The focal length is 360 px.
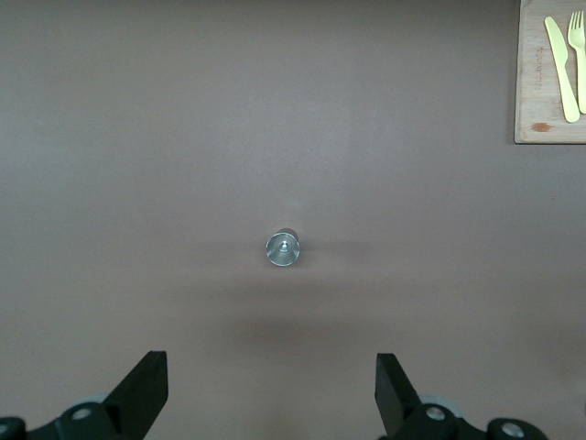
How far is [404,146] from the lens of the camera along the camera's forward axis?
0.60 metres

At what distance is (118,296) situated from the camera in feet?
2.08

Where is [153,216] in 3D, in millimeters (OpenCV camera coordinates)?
(-250, -12, 619)

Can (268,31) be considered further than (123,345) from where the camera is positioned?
No

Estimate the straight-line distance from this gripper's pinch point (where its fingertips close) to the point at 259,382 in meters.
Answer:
0.53

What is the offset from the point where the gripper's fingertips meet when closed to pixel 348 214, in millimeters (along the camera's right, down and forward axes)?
(100, -79, 449)

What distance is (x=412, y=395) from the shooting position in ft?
0.37

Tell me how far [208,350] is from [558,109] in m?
0.72

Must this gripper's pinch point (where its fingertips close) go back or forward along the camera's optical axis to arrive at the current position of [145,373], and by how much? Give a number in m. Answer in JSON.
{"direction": "back", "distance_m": 0.037}

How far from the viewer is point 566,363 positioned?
629mm

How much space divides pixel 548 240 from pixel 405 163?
0.28m

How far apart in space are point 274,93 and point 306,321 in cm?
39.7

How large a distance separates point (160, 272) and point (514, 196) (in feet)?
2.06

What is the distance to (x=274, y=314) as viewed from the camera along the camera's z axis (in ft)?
2.07

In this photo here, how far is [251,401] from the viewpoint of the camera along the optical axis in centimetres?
64.6

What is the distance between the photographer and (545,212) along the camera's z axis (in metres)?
0.61

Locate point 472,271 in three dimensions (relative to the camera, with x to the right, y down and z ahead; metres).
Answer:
(0.309, 0.084, 0.618)

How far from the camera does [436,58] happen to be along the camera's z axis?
0.59 m

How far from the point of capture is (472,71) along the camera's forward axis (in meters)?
0.59

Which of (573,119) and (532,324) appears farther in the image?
(532,324)

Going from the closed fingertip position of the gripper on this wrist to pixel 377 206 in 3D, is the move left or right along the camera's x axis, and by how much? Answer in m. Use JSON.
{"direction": "right", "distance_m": 0.150}

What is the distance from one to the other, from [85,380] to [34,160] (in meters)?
0.41

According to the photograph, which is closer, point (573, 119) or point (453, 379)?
point (573, 119)

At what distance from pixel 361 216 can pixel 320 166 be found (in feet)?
0.37

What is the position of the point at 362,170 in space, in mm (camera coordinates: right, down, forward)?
(112, -92, 606)
